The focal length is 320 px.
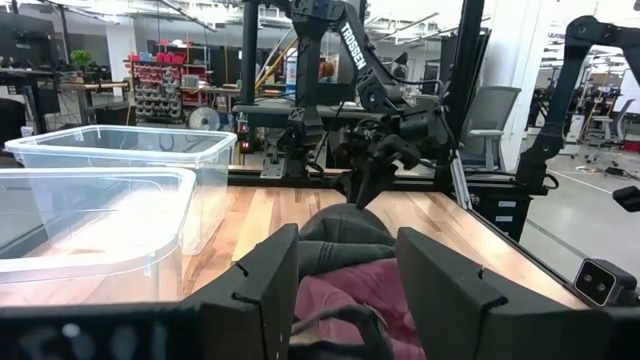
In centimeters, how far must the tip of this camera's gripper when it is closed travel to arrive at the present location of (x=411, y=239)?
2.3

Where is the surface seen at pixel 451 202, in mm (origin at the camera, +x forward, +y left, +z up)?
(685, -273, -40)

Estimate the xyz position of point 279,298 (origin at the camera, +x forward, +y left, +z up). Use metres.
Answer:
(0.074, 0.010, -0.026)

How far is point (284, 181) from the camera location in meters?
0.705

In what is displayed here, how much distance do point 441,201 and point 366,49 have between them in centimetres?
34.7

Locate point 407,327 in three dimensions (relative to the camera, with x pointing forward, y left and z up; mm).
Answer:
(291, -76, -130)

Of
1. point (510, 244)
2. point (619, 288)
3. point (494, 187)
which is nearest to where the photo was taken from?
point (619, 288)

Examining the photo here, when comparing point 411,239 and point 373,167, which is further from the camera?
point 373,167

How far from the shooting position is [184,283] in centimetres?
36.1

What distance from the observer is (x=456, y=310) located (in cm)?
7.0

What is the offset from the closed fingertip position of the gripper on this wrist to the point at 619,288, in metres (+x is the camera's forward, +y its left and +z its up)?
(0.256, -0.328, -0.100)

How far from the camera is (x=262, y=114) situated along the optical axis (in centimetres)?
89.9

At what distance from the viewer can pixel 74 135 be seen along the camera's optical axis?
0.470 meters

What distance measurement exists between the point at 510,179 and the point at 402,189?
0.276 meters

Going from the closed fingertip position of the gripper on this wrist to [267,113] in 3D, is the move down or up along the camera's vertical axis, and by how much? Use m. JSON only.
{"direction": "up", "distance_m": 0.213}

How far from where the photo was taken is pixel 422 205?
658 millimetres

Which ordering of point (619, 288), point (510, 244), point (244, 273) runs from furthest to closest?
point (510, 244), point (619, 288), point (244, 273)

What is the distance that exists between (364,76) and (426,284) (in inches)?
20.39

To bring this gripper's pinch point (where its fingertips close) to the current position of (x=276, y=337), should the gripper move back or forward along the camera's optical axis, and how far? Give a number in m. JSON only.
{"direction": "back", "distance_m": 0.037}

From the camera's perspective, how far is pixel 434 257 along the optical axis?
8.2 centimetres

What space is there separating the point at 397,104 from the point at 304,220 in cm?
24.8

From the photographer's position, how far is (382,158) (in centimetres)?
46.3

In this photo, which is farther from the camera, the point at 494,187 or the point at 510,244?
the point at 494,187

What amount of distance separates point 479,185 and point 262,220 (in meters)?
0.499

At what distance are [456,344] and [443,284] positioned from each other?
13 millimetres

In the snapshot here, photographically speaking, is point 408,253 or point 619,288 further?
point 619,288

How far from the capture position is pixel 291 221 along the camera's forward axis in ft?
1.755
